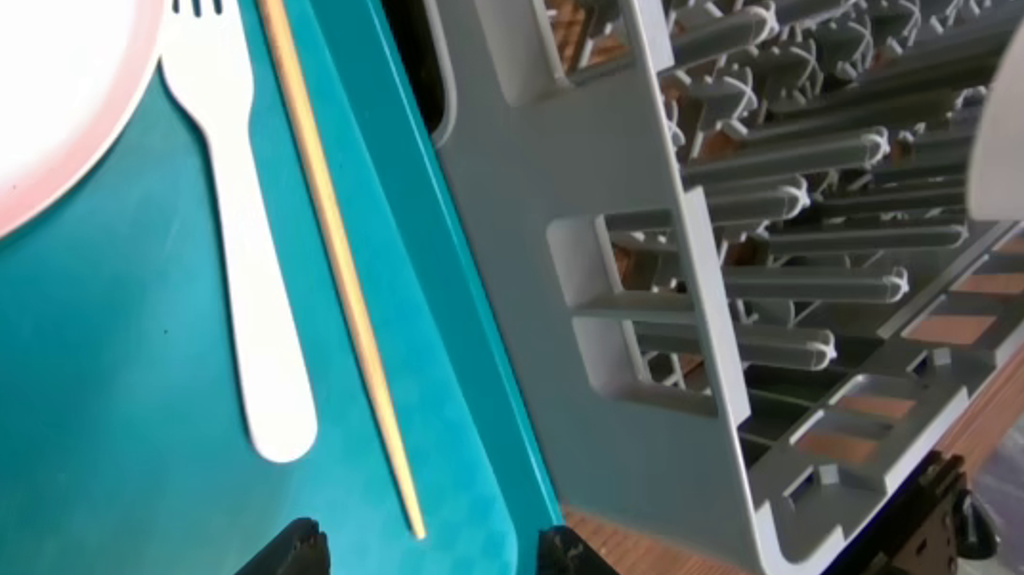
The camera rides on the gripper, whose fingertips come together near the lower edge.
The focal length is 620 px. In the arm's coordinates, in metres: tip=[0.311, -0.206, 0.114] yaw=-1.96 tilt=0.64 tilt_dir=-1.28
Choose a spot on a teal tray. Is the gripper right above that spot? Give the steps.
Teal tray: at (52, 493)
Going straight down, the gripper lands at: (247, 413)
Offset right in the picture ≈ -0.054 m
Offset up in the picture ≈ -0.019 m
Picture right, in the arm's axes = (cos(yaw), sin(yaw)) = (cos(-1.96), sin(-1.96)) = (-0.379, -0.925)
Picture up, in the arm's axes = (-sin(yaw), cos(yaw)) = (0.925, -0.379)
Move = offset right × picture right + offset up × picture up = -0.054 × (-0.379, -0.925) + (-0.019) × (0.925, -0.379) = (0.003, 0.057) m
Target = tip + move = (0.311, -0.206) + (0.003, 0.057) = (0.314, -0.149) m
Length of the move = √(0.003² + 0.057²) = 0.057 m
Lined up (within 0.02 m)? 0.057 ≥ 0.02, so no
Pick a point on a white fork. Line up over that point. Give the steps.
White fork: at (205, 54)
Going straight down, the gripper lands at: (247, 413)
Offset right in the picture ≈ -0.012 m
Offset up in the picture ≈ 0.106 m
Picture right, in the arm's axes = (cos(yaw), sin(yaw)) = (cos(-1.96), sin(-1.96)) = (-0.379, -0.925)
Picture up, in the arm's axes = (-sin(yaw), cos(yaw)) = (0.925, -0.379)
Move = offset right × picture right + offset up × picture up = -0.012 × (-0.379, -0.925) + 0.106 × (0.925, -0.379) = (0.103, -0.029) m
Target = tip + move = (0.311, -0.206) + (0.103, -0.029) = (0.414, -0.235) m
Length of the move = √(0.103² + (-0.029)²) = 0.107 m
Lined up before moving (within 0.02 m)? 0.107 ≥ 0.02, so no
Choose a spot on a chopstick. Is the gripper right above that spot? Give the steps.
Chopstick: at (276, 23)
Going straight down, the gripper lands at: (247, 413)
Offset right in the picture ≈ 0.009 m
Offset up in the picture ≈ 0.120 m
Picture right, in the arm's axes = (cos(yaw), sin(yaw)) = (cos(-1.96), sin(-1.96)) = (-0.379, -0.925)
Picture up, in the arm's axes = (-sin(yaw), cos(yaw)) = (0.925, -0.379)
Move = offset right × picture right + offset up × picture up = 0.009 × (-0.379, -0.925) + 0.120 × (0.925, -0.379) = (0.108, -0.054) m
Target = tip + move = (0.311, -0.206) + (0.108, -0.054) = (0.419, -0.260) m
Length of the move = √(0.108² + (-0.054)²) = 0.121 m
Lined up (within 0.02 m)? 0.121 ≥ 0.02, so no
